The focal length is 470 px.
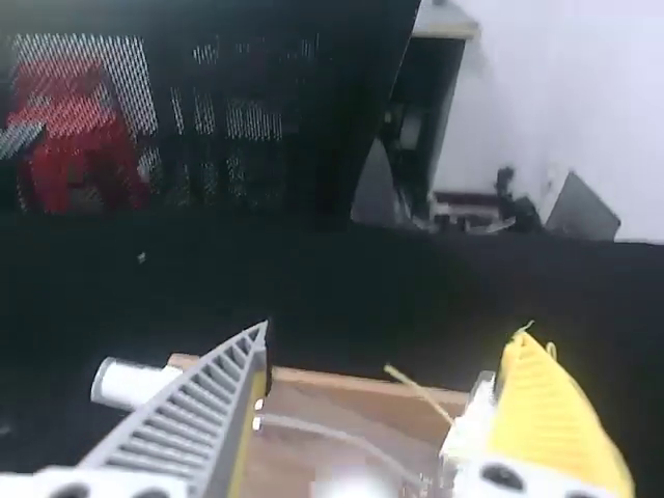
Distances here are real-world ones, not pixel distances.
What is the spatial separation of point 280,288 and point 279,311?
2.3 cm

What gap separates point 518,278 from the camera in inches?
14.54

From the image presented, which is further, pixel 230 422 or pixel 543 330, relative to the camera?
pixel 543 330

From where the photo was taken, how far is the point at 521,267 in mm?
379

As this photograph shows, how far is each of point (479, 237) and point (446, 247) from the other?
0.118ft

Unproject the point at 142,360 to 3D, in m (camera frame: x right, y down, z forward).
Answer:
(-0.109, 0.072, 0.289)

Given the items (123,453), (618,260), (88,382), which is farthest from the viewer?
(618,260)

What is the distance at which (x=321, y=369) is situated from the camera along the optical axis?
0.29 m

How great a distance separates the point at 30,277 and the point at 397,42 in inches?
11.82

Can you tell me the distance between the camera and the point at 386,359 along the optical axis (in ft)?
0.99

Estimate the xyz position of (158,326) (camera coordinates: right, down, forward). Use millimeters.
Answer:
(-107, 55, 313)

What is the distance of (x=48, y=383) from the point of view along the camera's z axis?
0.27 m

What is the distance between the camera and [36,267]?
34.8cm

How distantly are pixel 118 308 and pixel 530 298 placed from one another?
0.30m

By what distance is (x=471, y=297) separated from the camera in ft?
1.15

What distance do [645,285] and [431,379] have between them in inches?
8.13

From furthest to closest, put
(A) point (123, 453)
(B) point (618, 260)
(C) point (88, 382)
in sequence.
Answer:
1. (B) point (618, 260)
2. (C) point (88, 382)
3. (A) point (123, 453)

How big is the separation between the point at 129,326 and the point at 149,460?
0.830 ft

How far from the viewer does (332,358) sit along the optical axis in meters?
0.30

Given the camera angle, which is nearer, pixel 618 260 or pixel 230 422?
pixel 230 422

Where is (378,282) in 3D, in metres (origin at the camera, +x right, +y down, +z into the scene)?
(0.044, 0.030, 0.356)

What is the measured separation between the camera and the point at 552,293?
358 millimetres
